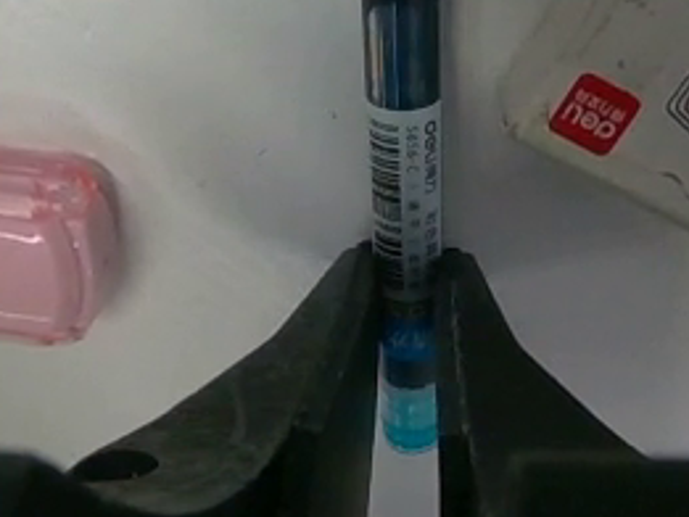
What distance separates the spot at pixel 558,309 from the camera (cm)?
Approximately 15.4 cm
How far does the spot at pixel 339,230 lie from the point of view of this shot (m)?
Approximately 0.149 m
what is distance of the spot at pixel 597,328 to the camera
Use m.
Approximately 0.155 m
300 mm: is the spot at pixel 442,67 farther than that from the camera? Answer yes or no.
No
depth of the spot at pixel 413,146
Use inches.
Approximately 5.1 in
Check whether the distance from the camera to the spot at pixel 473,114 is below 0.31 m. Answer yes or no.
Yes
